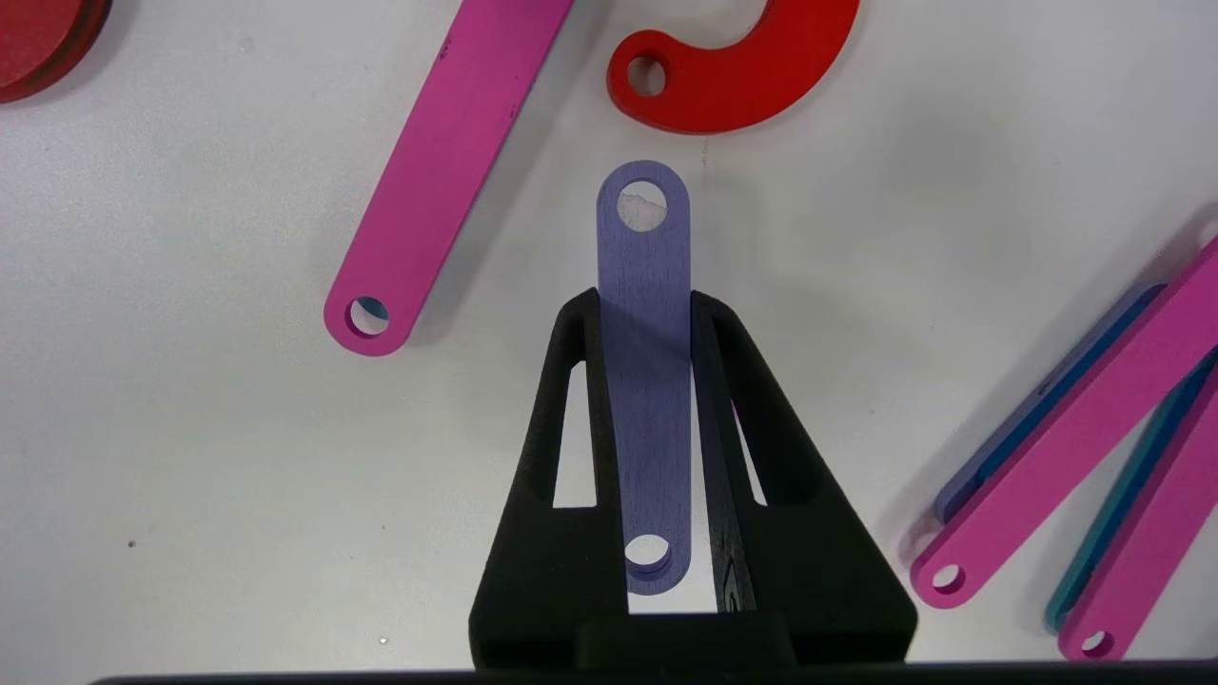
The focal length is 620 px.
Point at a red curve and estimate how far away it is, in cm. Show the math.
Position in the image: (736, 80)
Edge pixels: (611, 99), (844, 43)
Size in pixels = √((844 − 611)² + (99 − 43)²) = 240 px
True size ≈ 5.4 cm
Distance = focal length × true size / size in pixels = 620 × 5.4 / 240 = 13.9 cm
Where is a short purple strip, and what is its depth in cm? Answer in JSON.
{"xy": [643, 381], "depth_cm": 12.7}
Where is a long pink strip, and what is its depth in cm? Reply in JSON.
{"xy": [447, 161], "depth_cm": 13.4}
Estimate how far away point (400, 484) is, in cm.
16.0
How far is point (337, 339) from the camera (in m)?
0.141
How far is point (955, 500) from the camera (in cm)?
17.2
